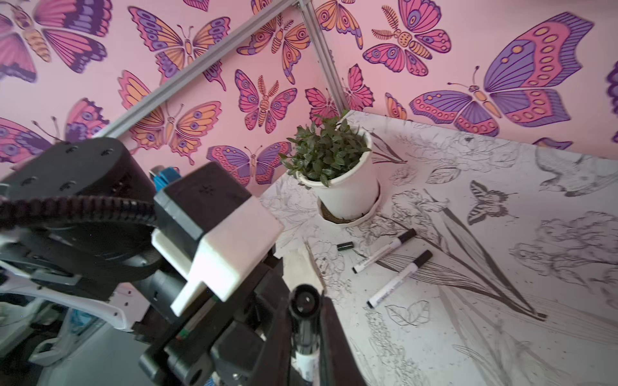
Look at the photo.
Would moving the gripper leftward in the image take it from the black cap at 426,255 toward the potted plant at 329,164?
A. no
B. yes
B
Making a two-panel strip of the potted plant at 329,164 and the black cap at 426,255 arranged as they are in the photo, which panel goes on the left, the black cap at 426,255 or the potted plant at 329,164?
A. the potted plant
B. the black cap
A
